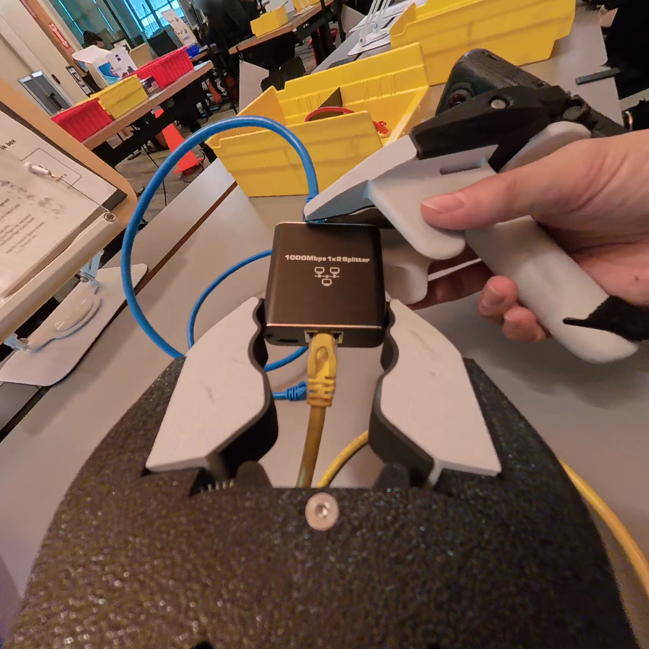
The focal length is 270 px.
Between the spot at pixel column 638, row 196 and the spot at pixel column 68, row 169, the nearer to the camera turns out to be the spot at pixel column 638, row 196.
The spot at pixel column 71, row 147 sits 35.8 centimetres from the camera.
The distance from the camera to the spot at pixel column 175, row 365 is 8.6 centimetres.
